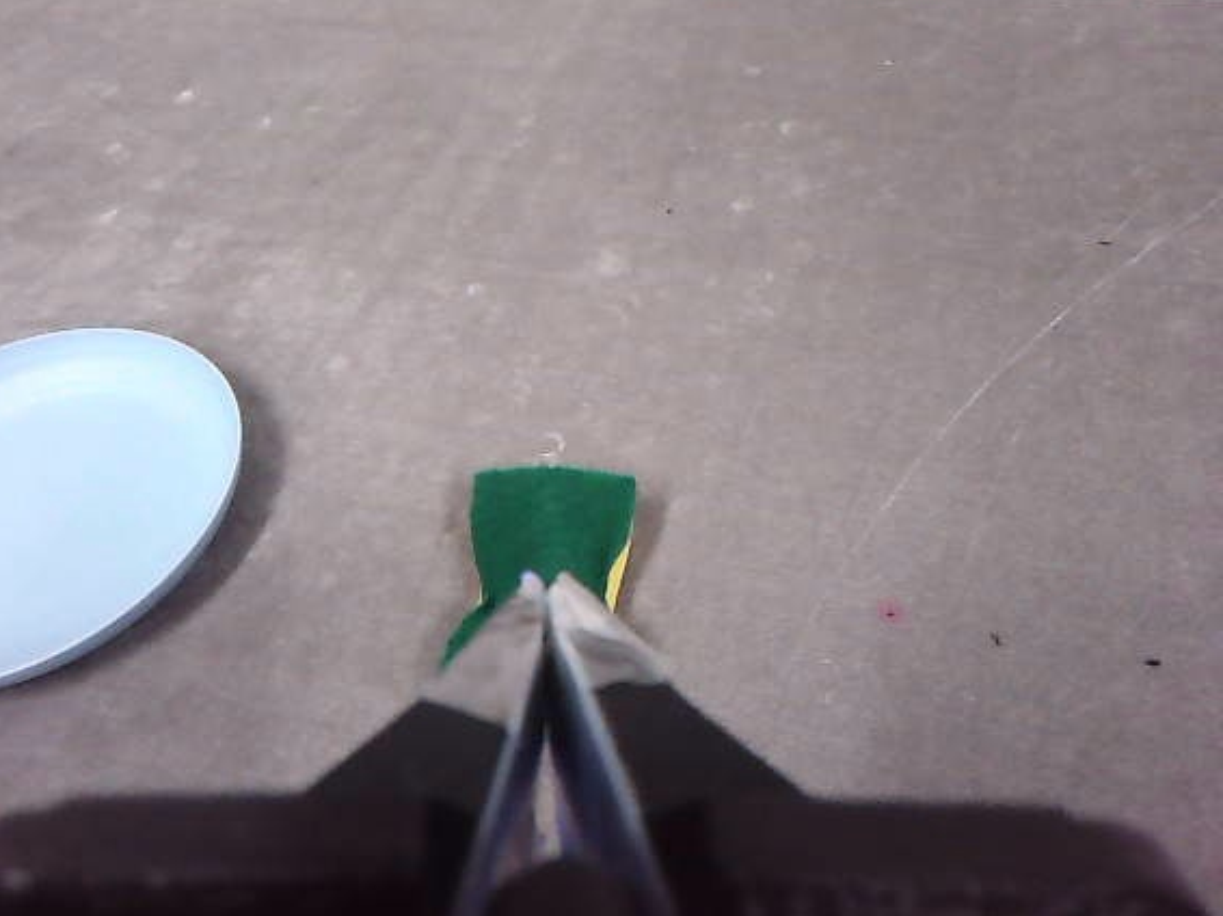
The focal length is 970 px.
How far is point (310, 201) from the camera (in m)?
0.60
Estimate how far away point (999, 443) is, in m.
0.43
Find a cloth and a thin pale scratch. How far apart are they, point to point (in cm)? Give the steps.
Cloth: at (552, 528), depth ≈ 37.6 cm
Thin pale scratch: at (1044, 331), depth ≈ 46.9 cm
Difference across the image ≈ 25.1 cm
Depth difference = 46.9 - 37.6 = 9.3 cm
Total distance = √(difference across the image² + depth difference²) = √(25.1² + 9.3²) = 26.8 cm
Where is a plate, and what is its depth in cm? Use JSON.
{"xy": [24, 500], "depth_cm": 44.9}
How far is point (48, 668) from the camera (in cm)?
37.6
